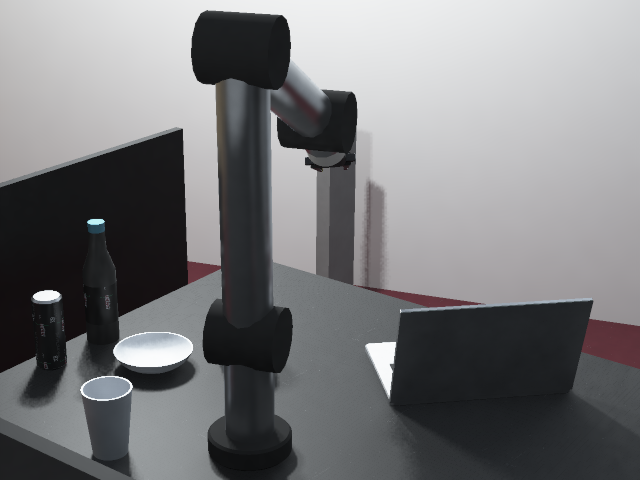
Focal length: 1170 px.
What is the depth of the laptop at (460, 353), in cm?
208.2
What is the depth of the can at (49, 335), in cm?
208.5
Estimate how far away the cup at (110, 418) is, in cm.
174.1
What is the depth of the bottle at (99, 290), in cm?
222.8
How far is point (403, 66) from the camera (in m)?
4.13
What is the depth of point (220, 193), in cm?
164.9
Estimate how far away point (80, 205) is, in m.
2.40
